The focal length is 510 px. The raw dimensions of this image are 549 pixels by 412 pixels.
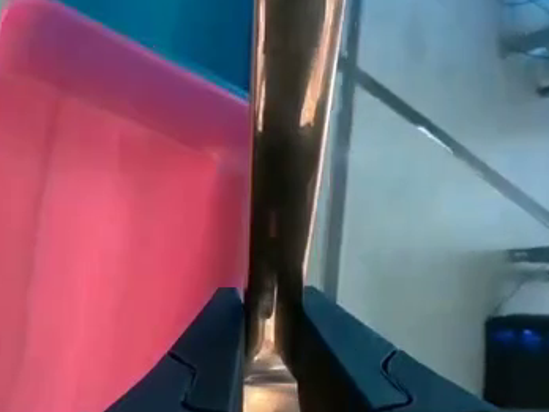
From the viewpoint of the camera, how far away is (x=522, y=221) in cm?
290.4

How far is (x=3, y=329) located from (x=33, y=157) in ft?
0.29

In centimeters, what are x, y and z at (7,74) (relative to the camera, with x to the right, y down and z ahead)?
(-13.7, -6.7, 25.3)

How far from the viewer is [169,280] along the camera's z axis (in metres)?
0.31

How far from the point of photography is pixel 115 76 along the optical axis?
25.9 centimetres

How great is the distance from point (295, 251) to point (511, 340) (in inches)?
102.39

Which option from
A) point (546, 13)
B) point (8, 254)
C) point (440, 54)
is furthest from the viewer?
point (546, 13)

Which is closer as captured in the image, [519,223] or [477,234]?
[477,234]

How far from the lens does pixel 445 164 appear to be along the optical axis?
2.38m

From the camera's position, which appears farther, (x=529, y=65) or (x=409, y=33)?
(x=529, y=65)

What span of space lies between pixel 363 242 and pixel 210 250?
5.224 feet

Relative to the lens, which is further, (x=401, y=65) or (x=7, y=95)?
(x=401, y=65)

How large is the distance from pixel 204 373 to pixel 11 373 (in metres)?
0.22

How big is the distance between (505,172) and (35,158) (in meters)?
2.88

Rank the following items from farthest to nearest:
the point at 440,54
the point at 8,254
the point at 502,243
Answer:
1. the point at 502,243
2. the point at 440,54
3. the point at 8,254

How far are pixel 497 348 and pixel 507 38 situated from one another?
174.9cm

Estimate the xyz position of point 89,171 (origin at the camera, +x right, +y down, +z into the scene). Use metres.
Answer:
(-0.104, -0.019, 0.281)

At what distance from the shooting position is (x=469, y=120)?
102.18 inches

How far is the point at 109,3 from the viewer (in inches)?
11.98

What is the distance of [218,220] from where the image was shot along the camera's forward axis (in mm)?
341

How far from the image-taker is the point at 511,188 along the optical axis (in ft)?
9.36

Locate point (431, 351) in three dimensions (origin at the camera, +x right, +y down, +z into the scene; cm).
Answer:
(62.9, 58.9, 211.2)

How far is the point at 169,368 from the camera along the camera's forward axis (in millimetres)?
68
